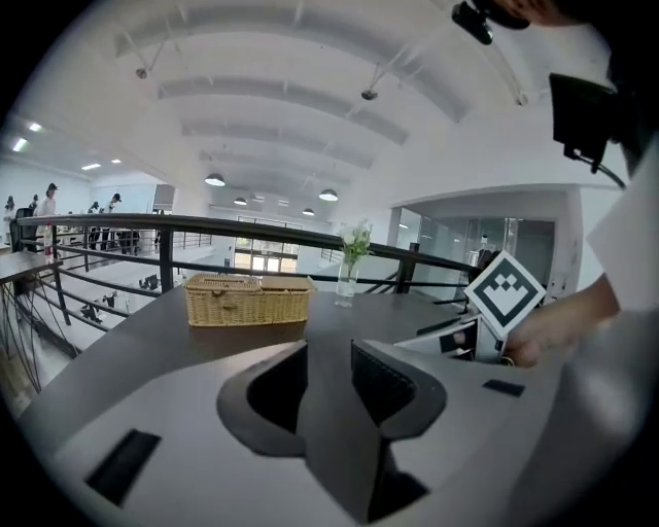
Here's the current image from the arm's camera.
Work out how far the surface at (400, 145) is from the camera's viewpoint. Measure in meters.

Approx. 2.949 m

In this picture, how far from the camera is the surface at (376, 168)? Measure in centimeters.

Approx. 408.6 cm

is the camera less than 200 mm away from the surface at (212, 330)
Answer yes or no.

No

